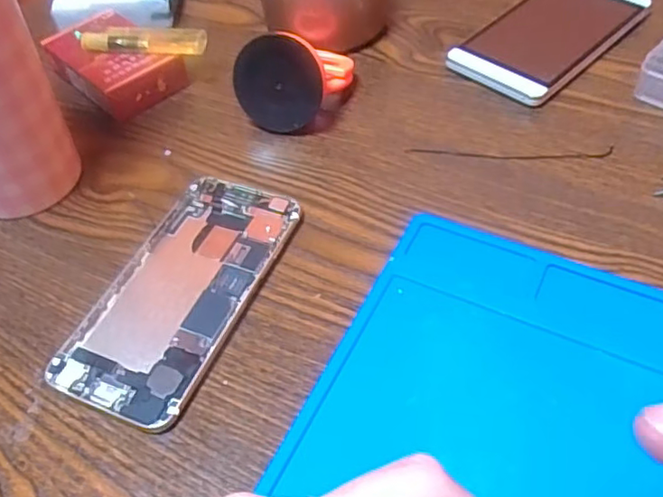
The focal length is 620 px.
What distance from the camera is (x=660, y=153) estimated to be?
13.49 inches

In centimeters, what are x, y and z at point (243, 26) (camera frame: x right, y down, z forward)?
(-6.4, -16.2, 45.4)

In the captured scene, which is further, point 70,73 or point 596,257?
point 70,73

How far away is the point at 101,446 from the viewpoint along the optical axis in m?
0.254

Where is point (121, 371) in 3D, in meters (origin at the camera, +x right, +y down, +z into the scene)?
(-0.092, 0.054, 0.272)

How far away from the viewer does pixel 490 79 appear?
0.387 meters

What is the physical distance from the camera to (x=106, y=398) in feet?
0.865

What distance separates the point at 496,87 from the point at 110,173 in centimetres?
23.9

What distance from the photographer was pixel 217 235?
0.323 meters

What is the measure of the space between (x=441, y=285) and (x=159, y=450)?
0.473ft

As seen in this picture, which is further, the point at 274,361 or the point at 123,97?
the point at 123,97

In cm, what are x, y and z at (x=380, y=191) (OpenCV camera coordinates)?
(2.7, -3.1, 33.9)

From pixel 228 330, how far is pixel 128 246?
8.2 centimetres

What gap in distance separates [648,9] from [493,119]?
0.158m

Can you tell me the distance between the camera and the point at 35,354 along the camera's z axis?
0.284 m

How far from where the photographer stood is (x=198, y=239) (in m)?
0.322

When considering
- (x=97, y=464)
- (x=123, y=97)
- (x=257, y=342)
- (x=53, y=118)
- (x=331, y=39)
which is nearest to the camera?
(x=97, y=464)

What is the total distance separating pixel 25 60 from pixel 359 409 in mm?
225

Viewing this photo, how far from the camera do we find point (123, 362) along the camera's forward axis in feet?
0.904

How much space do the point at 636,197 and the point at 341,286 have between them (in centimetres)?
16.2

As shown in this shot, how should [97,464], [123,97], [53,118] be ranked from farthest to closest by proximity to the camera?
[123,97]
[53,118]
[97,464]

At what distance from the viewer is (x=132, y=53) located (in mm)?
398

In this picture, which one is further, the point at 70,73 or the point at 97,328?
the point at 70,73
